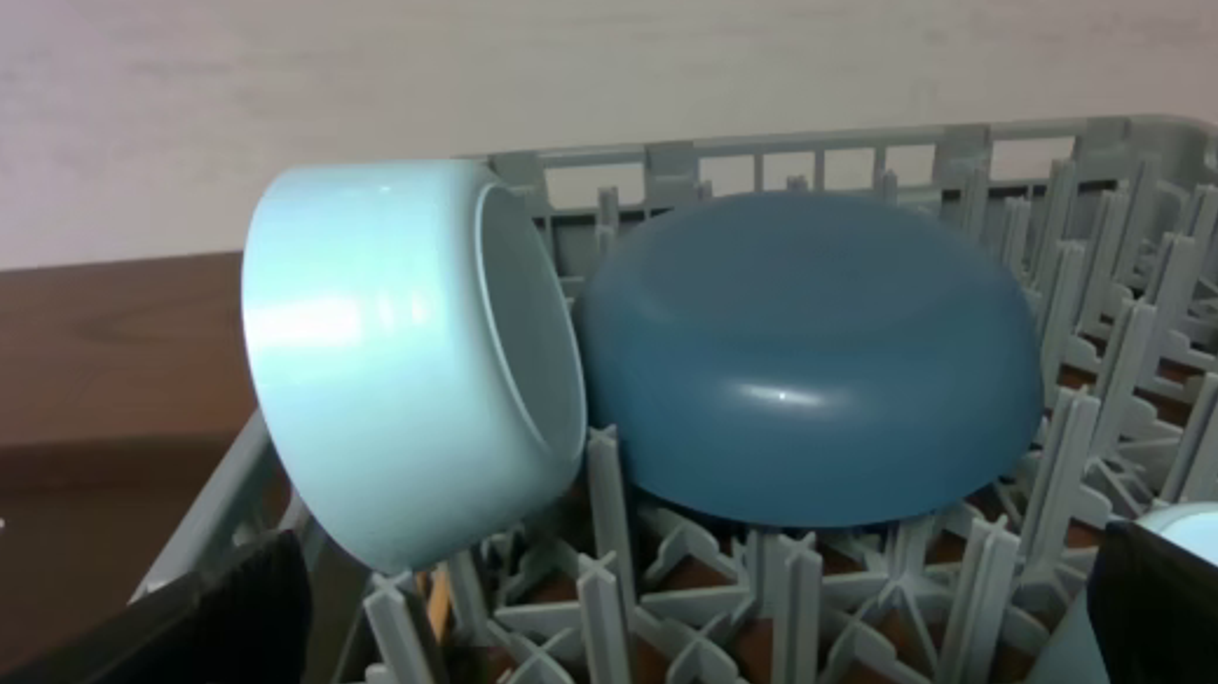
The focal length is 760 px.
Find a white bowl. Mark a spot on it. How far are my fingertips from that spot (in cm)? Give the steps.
Where the fingertips would meet: at (703, 593), depth: about 9.5 cm
White bowl: at (408, 326), depth: about 16.5 cm
Forward = object depth - fingertip depth = 16.5 - 9.5 = 7.0 cm
Right of the fingertips: about -6.4 cm
Down from the fingertips: about -3.2 cm
Distance = sqrt(forward^2 + right^2 + down^2) = sqrt(7.0^2 + (-6.4)^2 + (-3.2)^2) = 10.0 cm
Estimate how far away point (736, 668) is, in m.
0.062
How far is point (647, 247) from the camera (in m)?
0.315
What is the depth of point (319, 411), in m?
0.160
